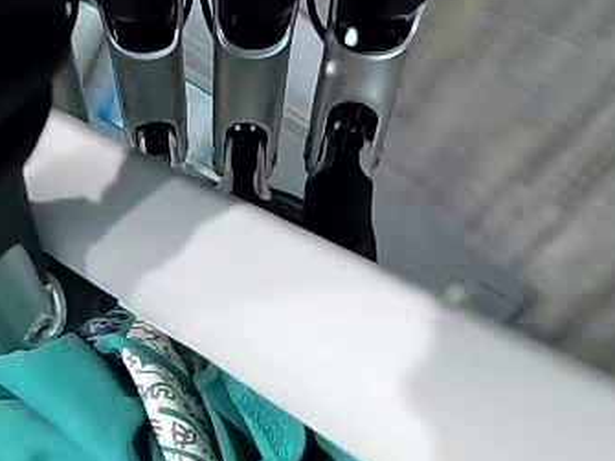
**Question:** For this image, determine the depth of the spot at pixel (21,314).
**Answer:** 3.2 inches

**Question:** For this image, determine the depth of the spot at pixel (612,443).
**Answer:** 3.1 inches

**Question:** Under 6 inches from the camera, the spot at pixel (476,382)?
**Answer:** yes

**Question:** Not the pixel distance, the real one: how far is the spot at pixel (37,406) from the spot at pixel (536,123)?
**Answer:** 38.7 inches

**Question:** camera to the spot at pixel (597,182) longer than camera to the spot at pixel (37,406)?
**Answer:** yes

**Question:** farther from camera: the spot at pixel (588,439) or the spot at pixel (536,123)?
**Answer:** the spot at pixel (536,123)

